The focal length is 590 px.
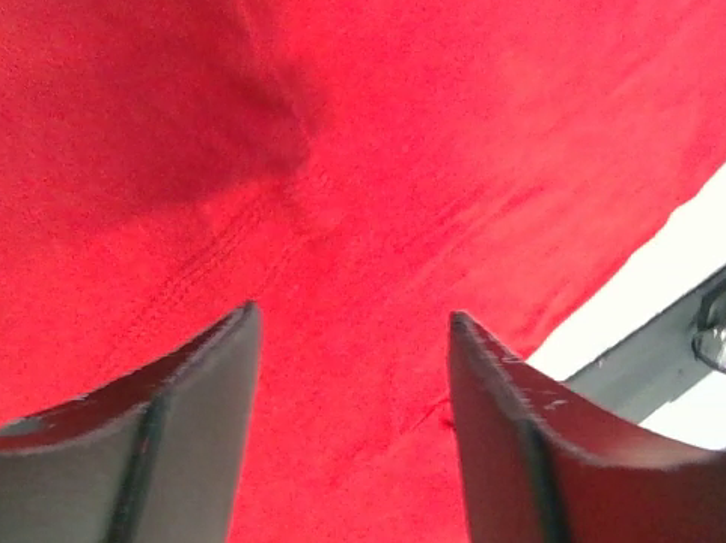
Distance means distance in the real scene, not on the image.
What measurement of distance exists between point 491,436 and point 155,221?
138 mm

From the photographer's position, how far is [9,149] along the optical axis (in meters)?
0.16

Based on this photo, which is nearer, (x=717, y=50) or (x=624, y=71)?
(x=624, y=71)

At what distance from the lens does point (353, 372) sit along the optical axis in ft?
0.90

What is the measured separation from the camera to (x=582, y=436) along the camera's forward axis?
7.2 cm

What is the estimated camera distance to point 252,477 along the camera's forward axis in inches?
10.58

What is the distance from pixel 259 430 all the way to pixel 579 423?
201 mm

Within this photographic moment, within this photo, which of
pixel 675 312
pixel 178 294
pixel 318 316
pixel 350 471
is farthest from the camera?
pixel 675 312

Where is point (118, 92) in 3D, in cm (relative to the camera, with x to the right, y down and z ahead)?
(-7.0, -5.1, 16.7)

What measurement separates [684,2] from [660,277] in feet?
0.62

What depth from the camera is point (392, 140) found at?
0.23m

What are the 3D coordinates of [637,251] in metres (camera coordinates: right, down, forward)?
(0.176, -0.013, 0.372)

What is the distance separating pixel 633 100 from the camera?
300 millimetres

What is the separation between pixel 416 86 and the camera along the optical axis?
0.734 ft

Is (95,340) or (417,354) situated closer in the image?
(95,340)

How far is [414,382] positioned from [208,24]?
0.647ft

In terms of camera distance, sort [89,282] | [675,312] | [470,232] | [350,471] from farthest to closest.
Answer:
[675,312], [350,471], [470,232], [89,282]

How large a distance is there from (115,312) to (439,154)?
13.9cm

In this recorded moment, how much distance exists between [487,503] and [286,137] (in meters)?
0.14

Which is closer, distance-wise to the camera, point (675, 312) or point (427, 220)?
point (427, 220)

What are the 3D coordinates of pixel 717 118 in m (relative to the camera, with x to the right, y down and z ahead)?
(0.219, -0.095, 0.352)

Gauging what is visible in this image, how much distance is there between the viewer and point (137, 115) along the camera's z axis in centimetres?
17.3

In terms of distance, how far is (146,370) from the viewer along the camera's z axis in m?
0.10
